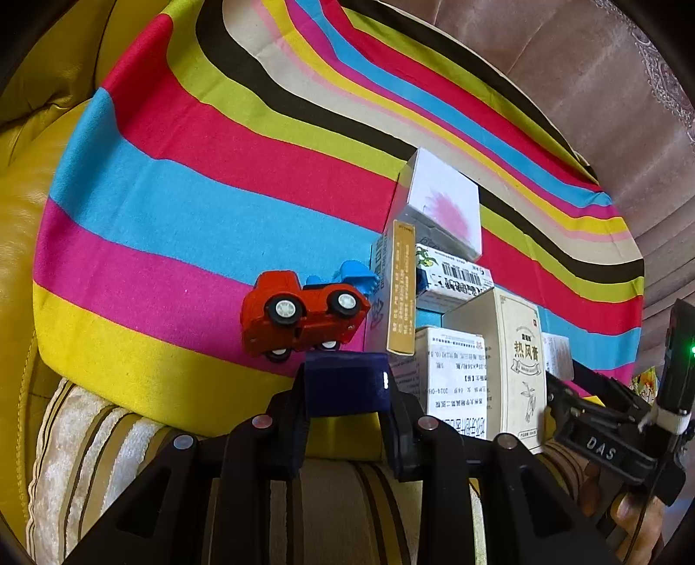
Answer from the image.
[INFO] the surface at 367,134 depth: 23cm.
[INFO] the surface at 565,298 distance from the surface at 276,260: 38cm.
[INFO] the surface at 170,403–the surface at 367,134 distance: 27cm.
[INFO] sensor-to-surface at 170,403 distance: 10cm.
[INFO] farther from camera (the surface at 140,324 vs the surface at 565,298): The surface at 565,298.
